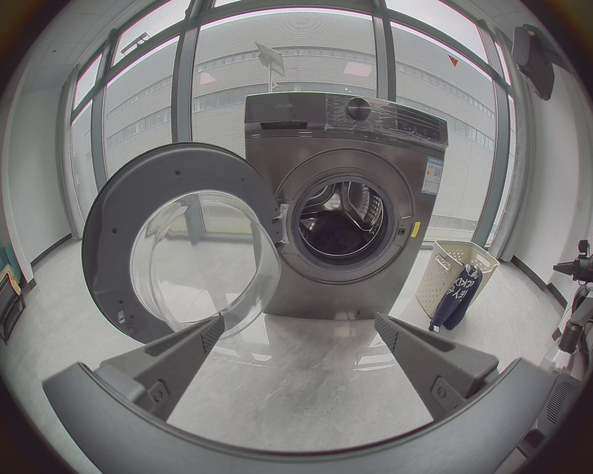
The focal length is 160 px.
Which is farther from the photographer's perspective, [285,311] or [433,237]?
[433,237]

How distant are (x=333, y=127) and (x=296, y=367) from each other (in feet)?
2.53

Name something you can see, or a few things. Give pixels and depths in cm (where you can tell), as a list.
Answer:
- machine (346, 204)
- open door (178, 242): 23.4 cm

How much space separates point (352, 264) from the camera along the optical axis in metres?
0.53

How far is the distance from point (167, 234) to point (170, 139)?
51.38 inches

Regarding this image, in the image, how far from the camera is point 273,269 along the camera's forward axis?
34.1cm

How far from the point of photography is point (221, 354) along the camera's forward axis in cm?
50.9

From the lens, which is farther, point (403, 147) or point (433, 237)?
point (433, 237)

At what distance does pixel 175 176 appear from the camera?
0.671ft

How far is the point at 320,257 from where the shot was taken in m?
0.59

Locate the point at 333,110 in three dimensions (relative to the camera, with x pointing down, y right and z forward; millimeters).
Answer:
(-308, 91, 326)

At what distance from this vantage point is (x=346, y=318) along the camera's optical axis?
660 millimetres

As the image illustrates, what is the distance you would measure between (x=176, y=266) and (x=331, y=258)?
494 millimetres

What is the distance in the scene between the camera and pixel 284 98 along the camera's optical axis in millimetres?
325

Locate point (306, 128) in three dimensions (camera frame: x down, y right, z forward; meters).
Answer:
(-0.270, 0.026, 0.355)

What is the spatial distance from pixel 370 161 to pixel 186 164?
0.42 m

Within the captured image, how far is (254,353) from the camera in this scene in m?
0.53

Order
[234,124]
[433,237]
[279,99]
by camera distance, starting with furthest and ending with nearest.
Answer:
[433,237]
[234,124]
[279,99]
